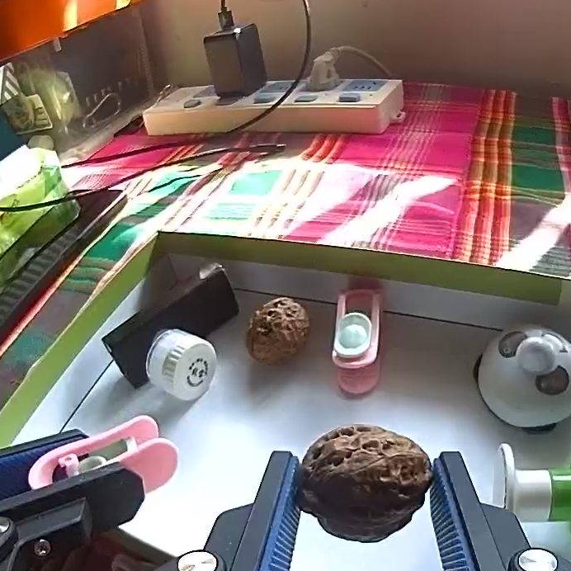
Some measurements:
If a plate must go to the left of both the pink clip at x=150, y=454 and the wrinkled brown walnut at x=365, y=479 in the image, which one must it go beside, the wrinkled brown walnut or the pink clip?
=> the pink clip
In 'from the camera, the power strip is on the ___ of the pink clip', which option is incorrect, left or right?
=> left
